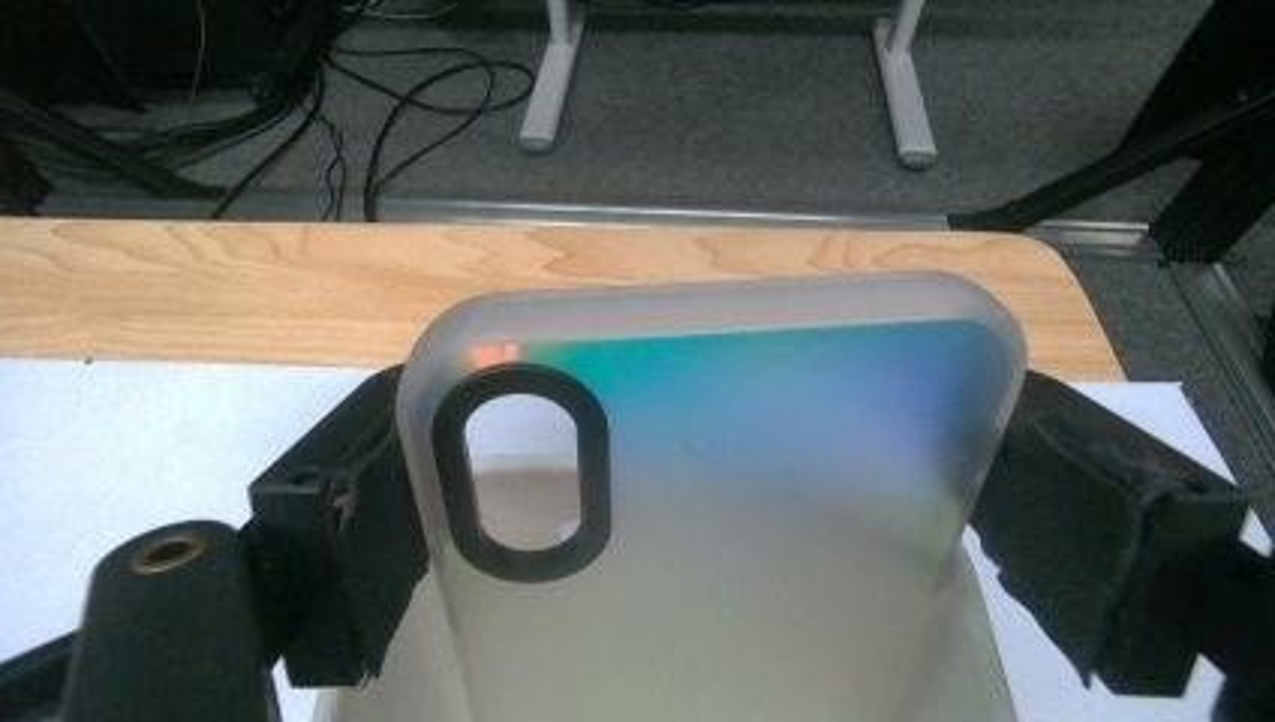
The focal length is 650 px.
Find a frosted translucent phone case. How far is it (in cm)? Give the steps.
Position in the image: (756, 594)
Edge pixels: (423, 504), (976, 495)
Apparent span = √((976 - 423)² + (504 - 495)²) = 553 px
True span ≈ 6.7 cm
Depth = focal length · true span / apparent span = 650 · 6.7 / 553 = 7.9 cm
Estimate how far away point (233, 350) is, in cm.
27.2
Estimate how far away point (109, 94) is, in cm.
117.2
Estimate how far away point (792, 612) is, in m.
0.089
